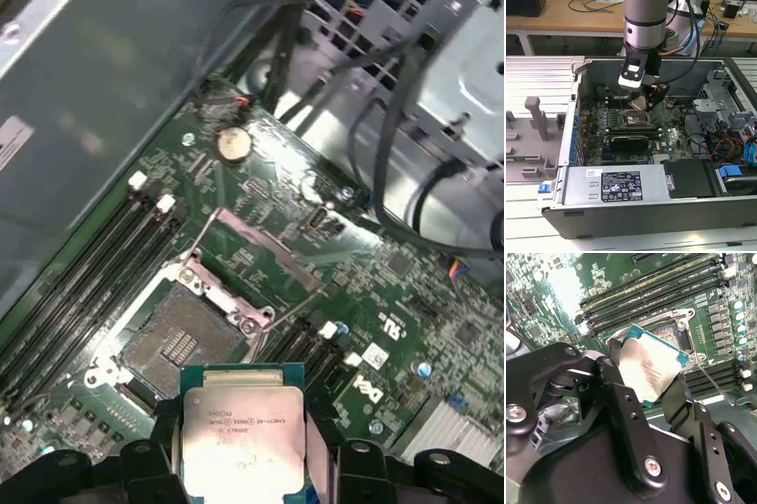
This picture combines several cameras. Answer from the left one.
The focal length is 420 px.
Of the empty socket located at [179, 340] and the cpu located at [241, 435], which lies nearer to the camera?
The cpu
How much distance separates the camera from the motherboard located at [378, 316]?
257 mm
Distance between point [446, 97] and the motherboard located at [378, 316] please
129 mm
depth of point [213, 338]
242 mm
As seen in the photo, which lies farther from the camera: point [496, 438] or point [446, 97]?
Point [496, 438]
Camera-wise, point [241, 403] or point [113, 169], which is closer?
Point [241, 403]
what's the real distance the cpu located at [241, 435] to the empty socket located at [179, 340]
108 mm
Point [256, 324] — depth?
241 mm
